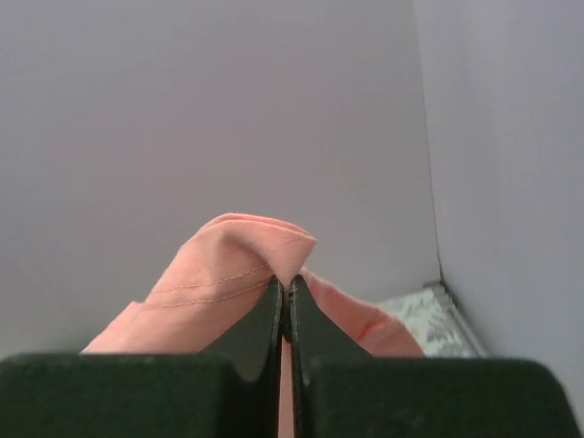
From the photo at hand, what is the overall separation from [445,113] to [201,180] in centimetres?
42.0

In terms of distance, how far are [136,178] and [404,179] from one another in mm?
487

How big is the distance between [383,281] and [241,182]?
0.38 m

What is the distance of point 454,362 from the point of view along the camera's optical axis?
3.3 centimetres

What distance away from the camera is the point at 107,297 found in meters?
0.85

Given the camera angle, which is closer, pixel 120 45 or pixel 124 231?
pixel 120 45

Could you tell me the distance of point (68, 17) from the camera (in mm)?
604

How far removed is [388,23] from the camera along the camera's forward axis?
639 millimetres

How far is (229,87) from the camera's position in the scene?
2.192 feet

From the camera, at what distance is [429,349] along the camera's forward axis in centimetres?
74.8

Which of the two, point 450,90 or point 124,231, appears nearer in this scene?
point 450,90

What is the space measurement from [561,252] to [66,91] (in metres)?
0.72

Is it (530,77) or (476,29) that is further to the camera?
(476,29)

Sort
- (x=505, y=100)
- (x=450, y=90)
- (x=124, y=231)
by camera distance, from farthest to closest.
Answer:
(x=124, y=231) > (x=450, y=90) > (x=505, y=100)

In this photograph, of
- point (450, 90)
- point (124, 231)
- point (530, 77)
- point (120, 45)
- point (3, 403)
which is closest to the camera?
point (3, 403)

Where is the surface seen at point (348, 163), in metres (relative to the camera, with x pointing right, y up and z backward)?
(0.102, 0.099, -0.748)

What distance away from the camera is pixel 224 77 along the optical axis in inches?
25.98

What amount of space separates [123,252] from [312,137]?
0.43 meters

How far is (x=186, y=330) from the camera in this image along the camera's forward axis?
0.14 meters

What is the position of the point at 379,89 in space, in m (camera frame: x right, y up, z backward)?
(0.144, 0.215, -0.689)

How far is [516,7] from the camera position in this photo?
0.39 meters

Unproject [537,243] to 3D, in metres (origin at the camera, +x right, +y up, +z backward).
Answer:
(0.282, -0.028, -0.470)

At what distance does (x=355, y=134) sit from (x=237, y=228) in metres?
0.61
